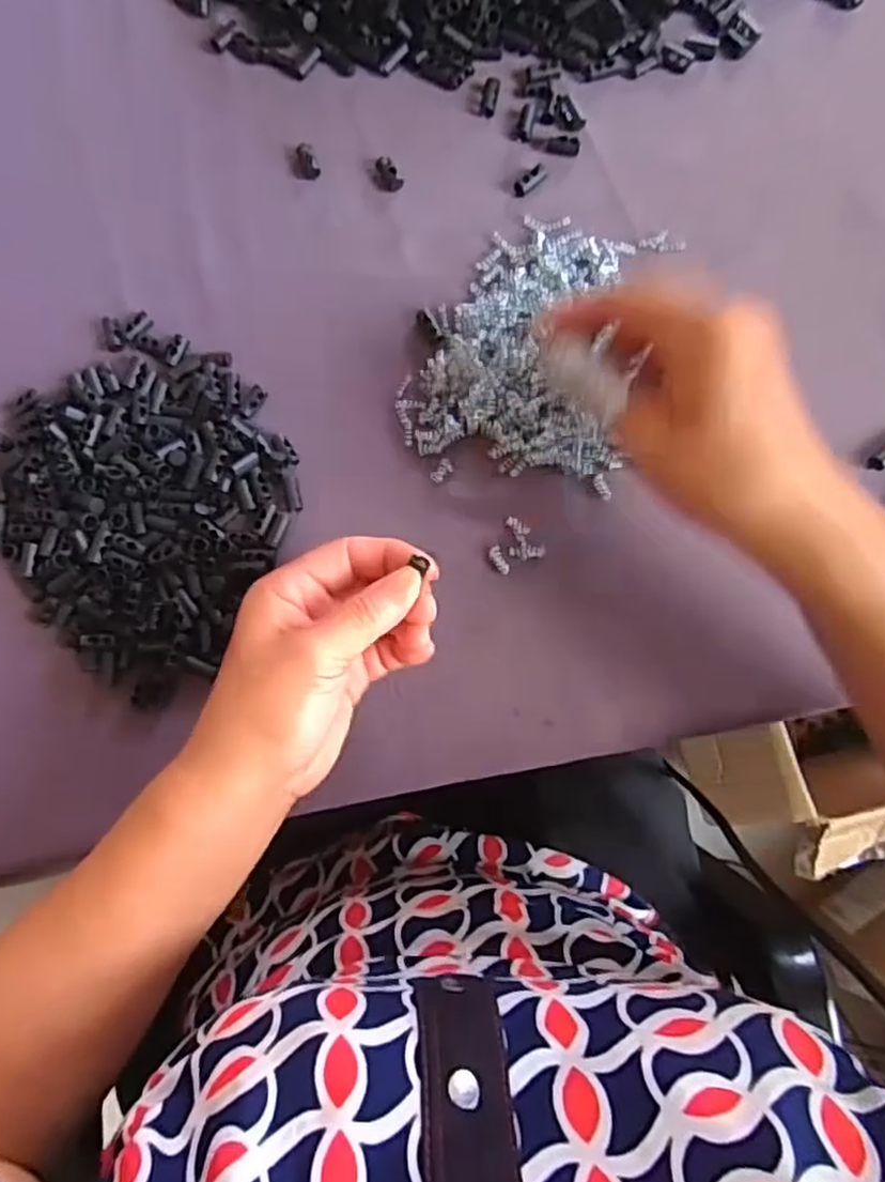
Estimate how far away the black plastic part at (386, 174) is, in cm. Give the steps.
Opposite edges: (387, 157), (387, 192)
Actual size ≈ 2.0 cm
Size in the image = 192 − 157 = 35 px
Focal length ≈ 700 px
Depth = focal length × actual size ÷ size in the image = 700 × 2.0 ÷ 35 = 40.0 cm
